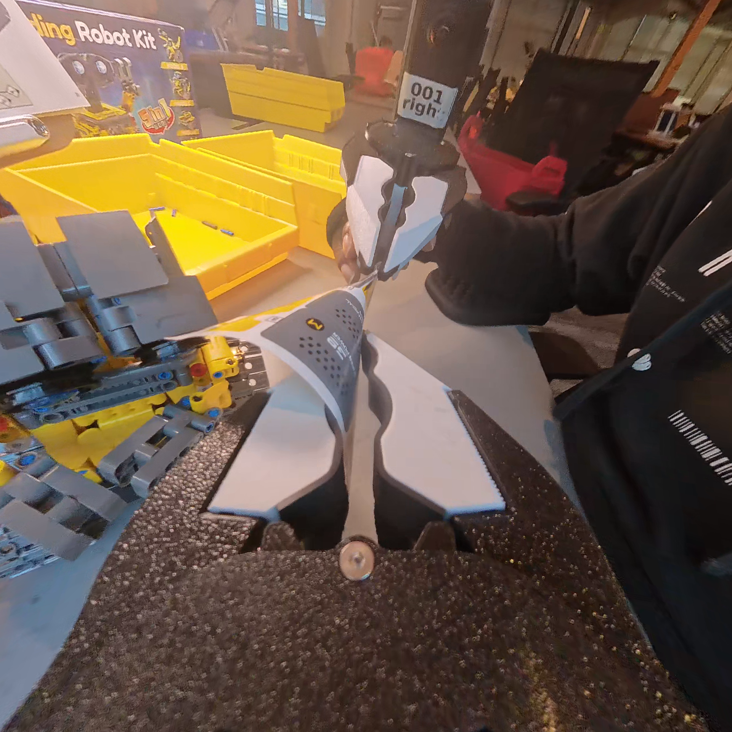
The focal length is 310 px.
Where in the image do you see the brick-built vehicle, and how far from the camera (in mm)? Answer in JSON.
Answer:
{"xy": [99, 356], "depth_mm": 111}

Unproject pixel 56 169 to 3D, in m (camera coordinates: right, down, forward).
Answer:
(-0.401, -0.255, 0.398)

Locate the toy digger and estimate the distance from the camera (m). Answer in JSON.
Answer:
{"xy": [119, 376], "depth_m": 0.147}

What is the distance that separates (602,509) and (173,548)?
0.29 meters

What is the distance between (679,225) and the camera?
26.4 centimetres

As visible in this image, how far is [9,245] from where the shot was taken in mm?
105

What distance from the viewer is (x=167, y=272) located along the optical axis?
0.14m

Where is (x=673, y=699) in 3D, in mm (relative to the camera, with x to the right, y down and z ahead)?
(42, 46, 42)

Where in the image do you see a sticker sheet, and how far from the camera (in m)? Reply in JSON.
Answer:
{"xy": [317, 341], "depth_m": 0.093}

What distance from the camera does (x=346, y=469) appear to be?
9.56 inches

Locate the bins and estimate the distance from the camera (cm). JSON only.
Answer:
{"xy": [222, 206], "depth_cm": 47.2}

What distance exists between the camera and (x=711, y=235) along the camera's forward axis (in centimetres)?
21.9

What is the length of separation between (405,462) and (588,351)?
191.6 centimetres

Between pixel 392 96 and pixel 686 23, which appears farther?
pixel 686 23

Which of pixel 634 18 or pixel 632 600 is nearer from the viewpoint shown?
pixel 632 600

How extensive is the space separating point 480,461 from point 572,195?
4.386ft

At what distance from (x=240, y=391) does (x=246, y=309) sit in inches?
7.59

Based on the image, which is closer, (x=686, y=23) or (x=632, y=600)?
(x=632, y=600)

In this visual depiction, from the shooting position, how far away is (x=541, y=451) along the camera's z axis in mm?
285

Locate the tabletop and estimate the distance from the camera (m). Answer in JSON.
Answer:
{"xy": [455, 356], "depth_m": 0.363}

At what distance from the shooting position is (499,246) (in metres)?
0.37

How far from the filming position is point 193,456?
75 mm
